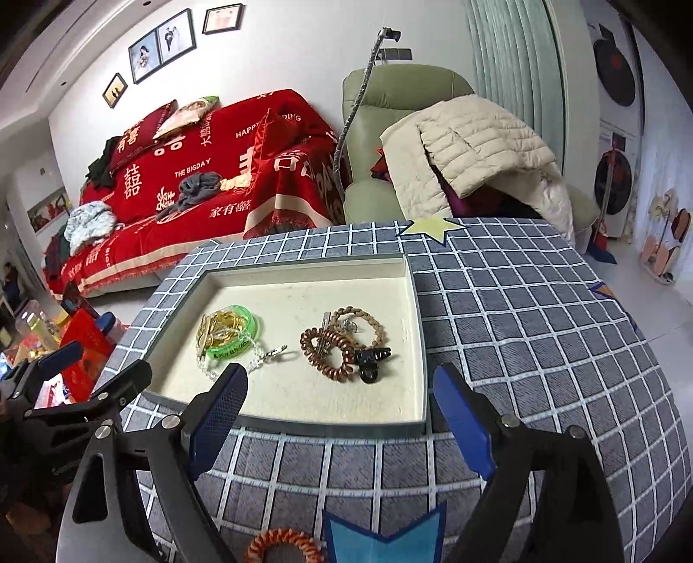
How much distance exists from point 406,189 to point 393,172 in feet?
0.303

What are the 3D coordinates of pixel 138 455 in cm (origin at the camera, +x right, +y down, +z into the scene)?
(-6.2, 5.0, 5.4)

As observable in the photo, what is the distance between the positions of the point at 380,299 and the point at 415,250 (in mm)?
123

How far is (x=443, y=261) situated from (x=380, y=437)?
0.255 metres

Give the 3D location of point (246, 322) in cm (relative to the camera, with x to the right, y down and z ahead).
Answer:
(-10.6, 3.1, 29.3)

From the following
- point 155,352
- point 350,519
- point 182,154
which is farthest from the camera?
point 182,154

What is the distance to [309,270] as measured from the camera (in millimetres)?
344

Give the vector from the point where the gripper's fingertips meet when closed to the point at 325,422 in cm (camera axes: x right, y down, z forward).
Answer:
(-1.1, 5.0, 3.8)

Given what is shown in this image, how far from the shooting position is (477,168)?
50.3 centimetres

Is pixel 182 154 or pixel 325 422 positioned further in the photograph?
pixel 182 154

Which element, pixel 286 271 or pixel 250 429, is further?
pixel 286 271

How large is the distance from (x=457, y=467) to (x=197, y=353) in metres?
0.270

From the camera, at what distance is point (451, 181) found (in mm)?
562

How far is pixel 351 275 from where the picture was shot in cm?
33.9

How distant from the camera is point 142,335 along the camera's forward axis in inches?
12.63

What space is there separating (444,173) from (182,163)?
64.64 inches

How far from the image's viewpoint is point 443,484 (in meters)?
0.144

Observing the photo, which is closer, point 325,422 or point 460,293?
point 325,422

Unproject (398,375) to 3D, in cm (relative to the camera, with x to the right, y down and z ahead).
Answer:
(5.3, 7.0, 22.5)

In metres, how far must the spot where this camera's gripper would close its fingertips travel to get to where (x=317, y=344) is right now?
0.133

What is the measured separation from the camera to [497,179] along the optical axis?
1.836 feet

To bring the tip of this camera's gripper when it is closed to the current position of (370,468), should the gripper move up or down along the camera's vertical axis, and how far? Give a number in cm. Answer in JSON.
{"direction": "down", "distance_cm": 9.0}

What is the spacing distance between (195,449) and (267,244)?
436mm

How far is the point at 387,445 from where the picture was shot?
178 mm

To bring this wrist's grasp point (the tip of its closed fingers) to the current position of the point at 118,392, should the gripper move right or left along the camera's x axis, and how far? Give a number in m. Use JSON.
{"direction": "left", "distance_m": 0.126}

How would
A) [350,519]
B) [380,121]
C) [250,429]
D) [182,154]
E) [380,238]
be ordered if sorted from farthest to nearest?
[182,154]
[380,121]
[380,238]
[250,429]
[350,519]

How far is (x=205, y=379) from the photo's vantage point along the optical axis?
0.248 meters
